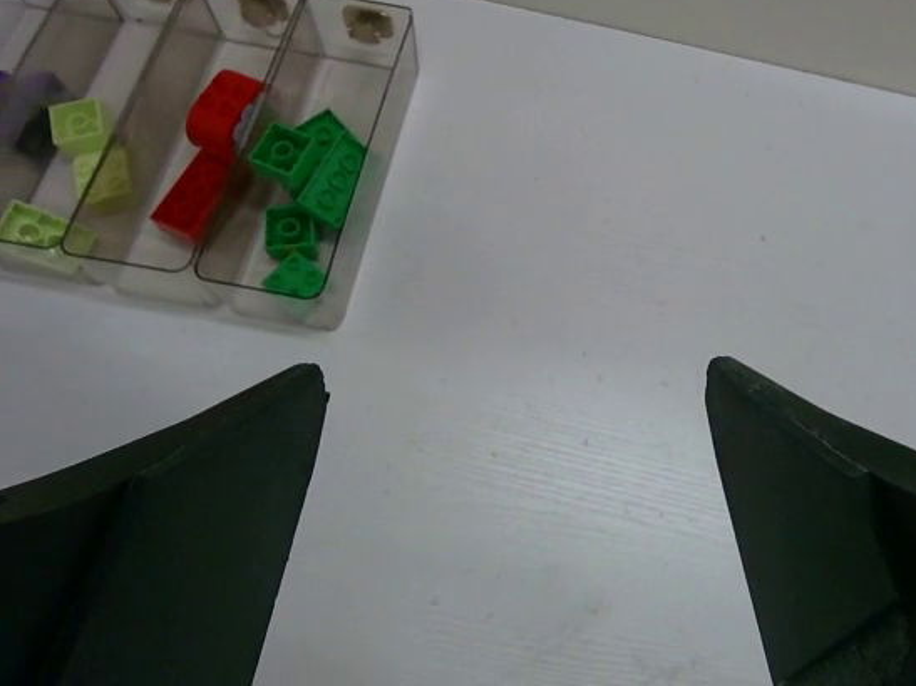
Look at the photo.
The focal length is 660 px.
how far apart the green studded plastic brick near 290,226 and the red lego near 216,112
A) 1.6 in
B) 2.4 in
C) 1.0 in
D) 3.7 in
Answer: D) 3.7 in
